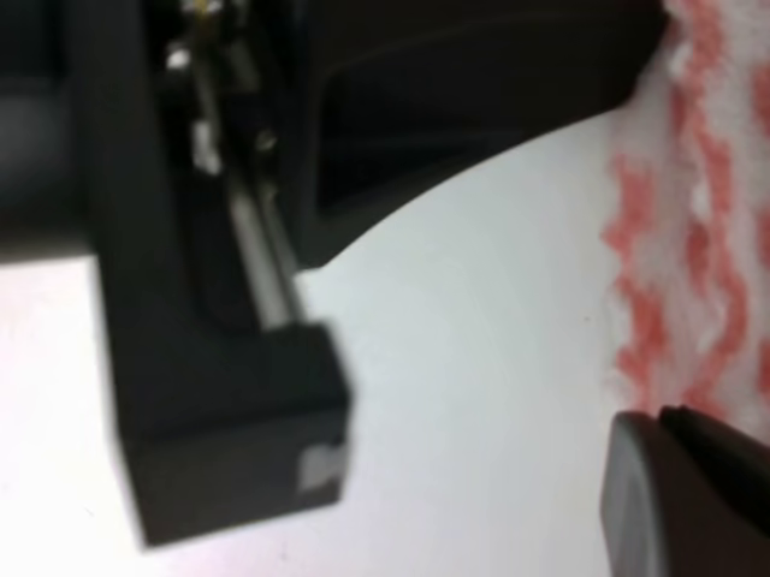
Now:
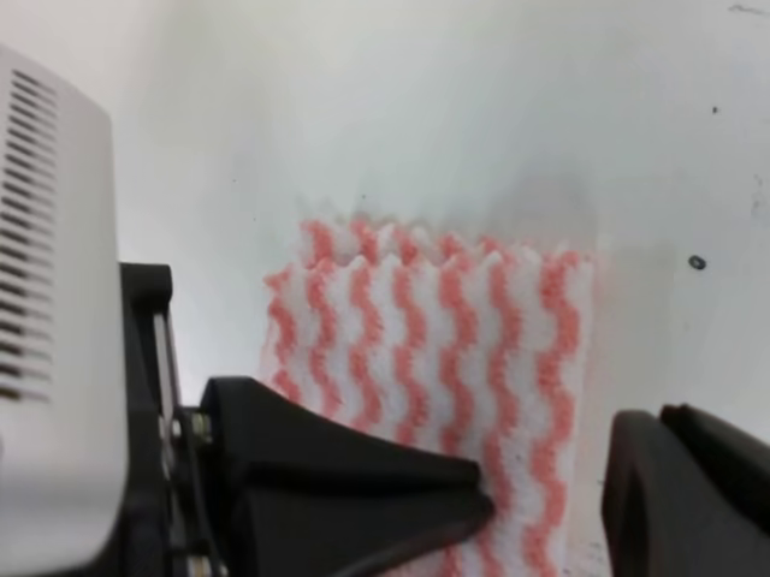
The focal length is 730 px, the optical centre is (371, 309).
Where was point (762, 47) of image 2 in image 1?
out of view
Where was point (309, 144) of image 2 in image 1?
out of view
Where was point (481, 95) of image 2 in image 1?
out of view
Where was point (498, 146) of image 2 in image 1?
out of view
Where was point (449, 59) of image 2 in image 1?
out of view
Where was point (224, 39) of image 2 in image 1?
out of view
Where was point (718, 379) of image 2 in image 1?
out of view
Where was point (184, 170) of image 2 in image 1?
out of view
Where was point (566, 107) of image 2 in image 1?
out of view
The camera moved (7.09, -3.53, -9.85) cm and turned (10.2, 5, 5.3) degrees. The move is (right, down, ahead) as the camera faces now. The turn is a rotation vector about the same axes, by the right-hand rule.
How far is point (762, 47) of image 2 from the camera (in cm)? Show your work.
Match in image 1: out of view, so can't triangulate
Depth ≈ 18.2 cm
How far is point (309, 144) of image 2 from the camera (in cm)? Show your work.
Match in image 1: out of view, so can't triangulate
Depth ≈ 24.7 cm
